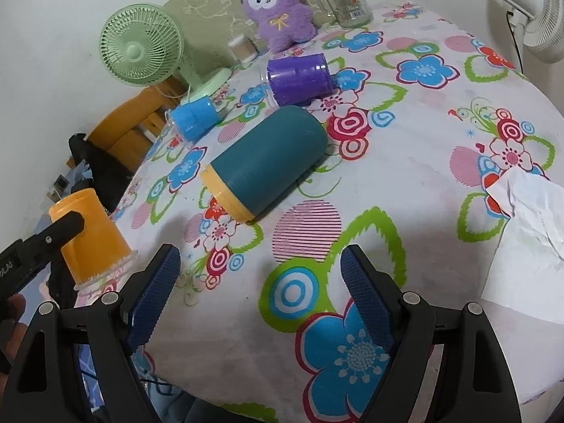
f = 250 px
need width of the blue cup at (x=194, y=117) 8 cm, roughly.
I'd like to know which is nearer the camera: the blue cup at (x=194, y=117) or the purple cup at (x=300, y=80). The purple cup is closer to the camera.
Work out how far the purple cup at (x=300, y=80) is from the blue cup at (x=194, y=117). Looks like 20 cm.
